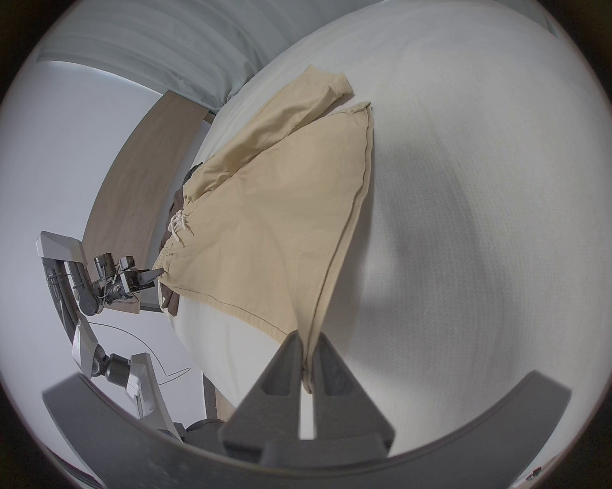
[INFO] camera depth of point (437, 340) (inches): 2.7
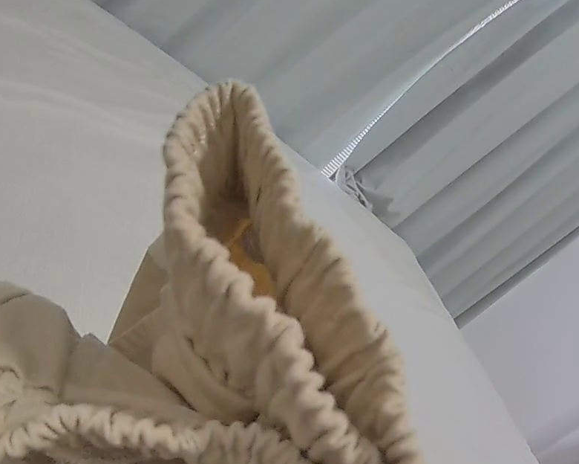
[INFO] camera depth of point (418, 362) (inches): 25.2
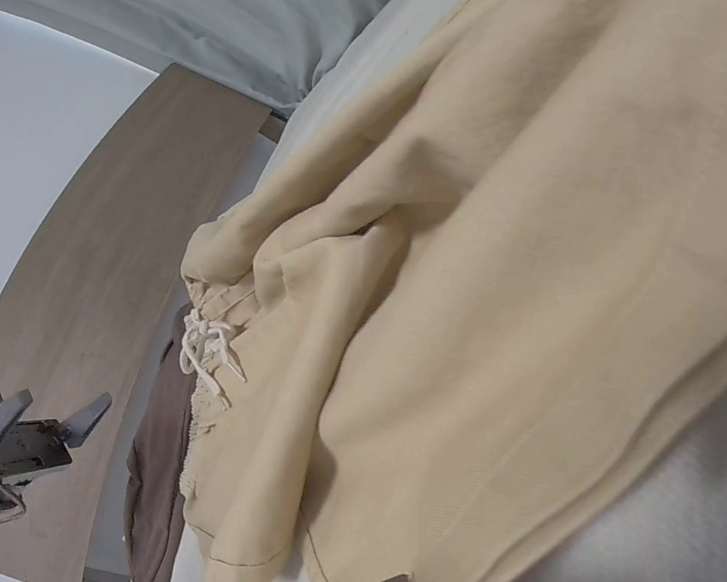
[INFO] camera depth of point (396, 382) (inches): 4.2
